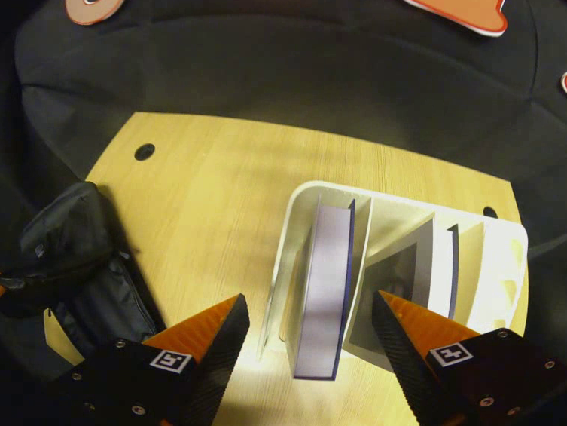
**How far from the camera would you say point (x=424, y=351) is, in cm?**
7.3 cm

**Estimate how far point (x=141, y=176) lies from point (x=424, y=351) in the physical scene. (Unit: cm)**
59.4 cm

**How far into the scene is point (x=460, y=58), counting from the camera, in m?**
0.194 m

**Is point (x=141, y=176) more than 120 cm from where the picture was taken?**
Nope

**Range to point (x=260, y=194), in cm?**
47.1 cm

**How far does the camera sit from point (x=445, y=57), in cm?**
20.6 cm

